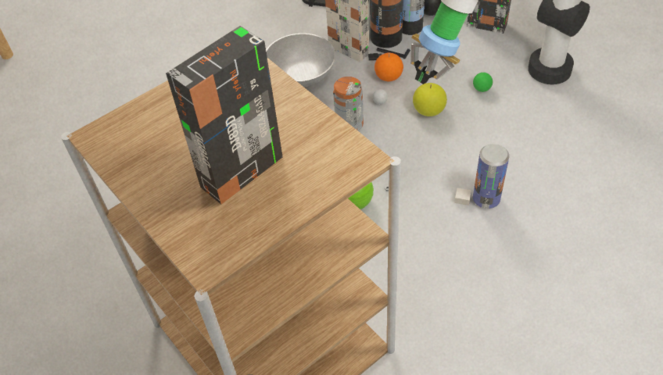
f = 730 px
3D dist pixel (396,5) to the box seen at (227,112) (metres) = 0.97
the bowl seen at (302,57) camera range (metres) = 1.69
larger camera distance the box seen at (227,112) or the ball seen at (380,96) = ball
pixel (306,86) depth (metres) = 1.61
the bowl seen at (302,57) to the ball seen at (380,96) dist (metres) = 0.24
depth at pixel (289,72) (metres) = 1.67
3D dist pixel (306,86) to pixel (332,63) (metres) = 0.08
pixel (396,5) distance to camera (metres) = 1.62
